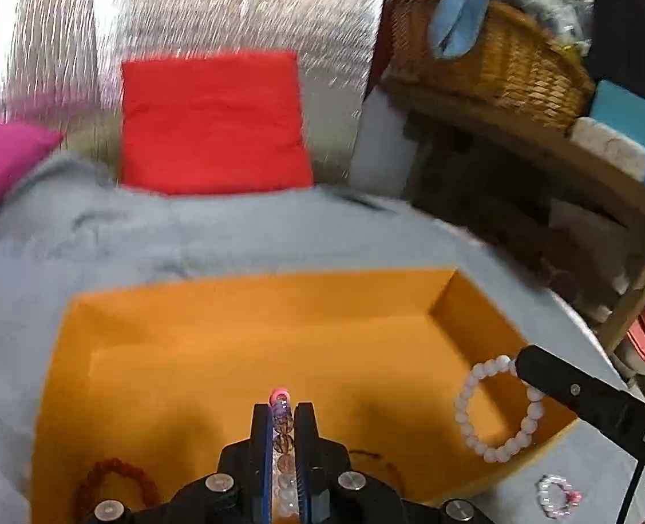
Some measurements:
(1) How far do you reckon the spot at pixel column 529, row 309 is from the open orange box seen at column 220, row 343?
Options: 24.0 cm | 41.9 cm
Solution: 41.9 cm
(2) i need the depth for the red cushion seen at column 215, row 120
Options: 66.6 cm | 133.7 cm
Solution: 66.6 cm
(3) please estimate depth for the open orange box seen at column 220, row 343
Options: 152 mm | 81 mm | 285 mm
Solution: 285 mm
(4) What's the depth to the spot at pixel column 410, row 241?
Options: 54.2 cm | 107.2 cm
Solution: 54.2 cm
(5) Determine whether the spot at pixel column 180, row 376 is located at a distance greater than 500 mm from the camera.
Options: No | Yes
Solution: No
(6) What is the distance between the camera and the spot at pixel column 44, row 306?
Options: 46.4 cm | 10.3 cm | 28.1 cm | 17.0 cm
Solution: 28.1 cm
